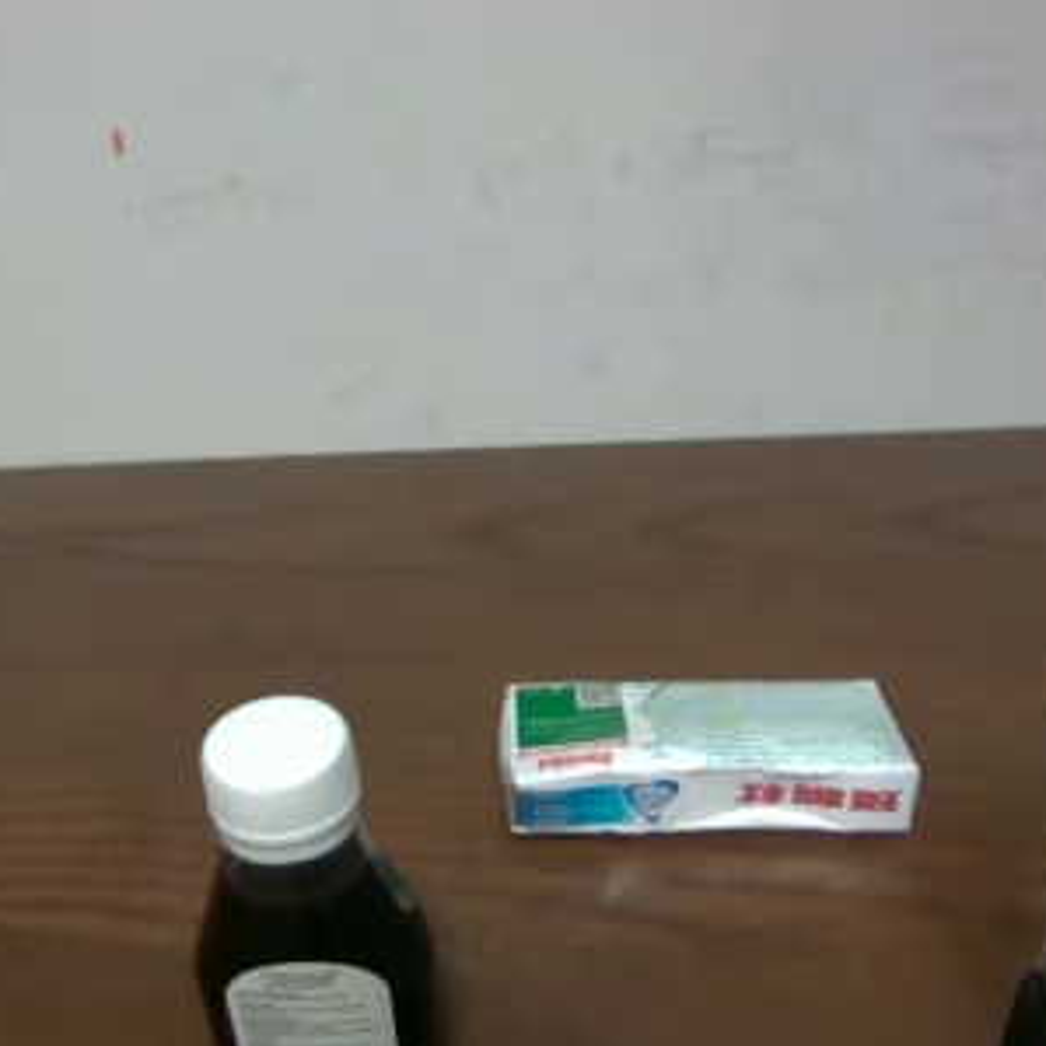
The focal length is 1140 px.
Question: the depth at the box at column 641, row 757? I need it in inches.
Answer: 13.2 inches

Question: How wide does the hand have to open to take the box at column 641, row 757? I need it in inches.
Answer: 1.8 inches

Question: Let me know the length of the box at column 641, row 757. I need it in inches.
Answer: 4.7 inches

